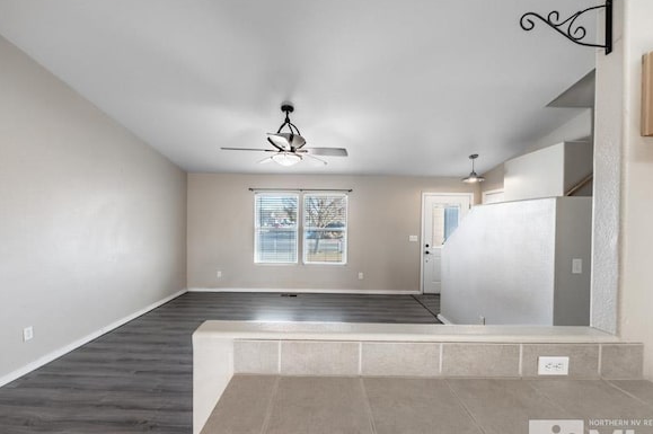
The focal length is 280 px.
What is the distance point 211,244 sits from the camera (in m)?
5.46

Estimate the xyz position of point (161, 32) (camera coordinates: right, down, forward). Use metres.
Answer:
(-1.26, -1.41, 2.14)

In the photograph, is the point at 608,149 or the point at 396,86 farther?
the point at 396,86

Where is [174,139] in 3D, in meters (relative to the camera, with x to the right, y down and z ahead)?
(-2.19, -1.11, 3.98)

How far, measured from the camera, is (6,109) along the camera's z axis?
7.42ft

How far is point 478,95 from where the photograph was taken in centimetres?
289

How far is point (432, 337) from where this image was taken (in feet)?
2.69

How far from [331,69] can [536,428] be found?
262 centimetres

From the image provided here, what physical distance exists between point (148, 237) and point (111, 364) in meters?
2.14

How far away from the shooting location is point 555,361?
2.64ft

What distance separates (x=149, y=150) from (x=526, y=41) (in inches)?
186

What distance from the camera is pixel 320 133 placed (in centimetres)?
369

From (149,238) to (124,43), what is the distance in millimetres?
2871

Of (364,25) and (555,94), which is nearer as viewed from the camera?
(364,25)

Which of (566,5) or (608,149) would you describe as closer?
(608,149)

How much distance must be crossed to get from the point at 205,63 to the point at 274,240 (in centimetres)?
361

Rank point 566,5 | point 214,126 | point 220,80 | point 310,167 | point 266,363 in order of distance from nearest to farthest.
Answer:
point 266,363
point 566,5
point 220,80
point 214,126
point 310,167

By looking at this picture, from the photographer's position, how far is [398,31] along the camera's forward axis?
208cm

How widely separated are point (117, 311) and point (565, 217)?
494cm

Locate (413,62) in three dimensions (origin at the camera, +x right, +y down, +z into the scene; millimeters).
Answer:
(742, -1323, 2422)

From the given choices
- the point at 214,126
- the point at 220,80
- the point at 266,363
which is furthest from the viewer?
the point at 214,126

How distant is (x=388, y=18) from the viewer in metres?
1.98

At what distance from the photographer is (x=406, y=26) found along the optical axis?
6.71 feet
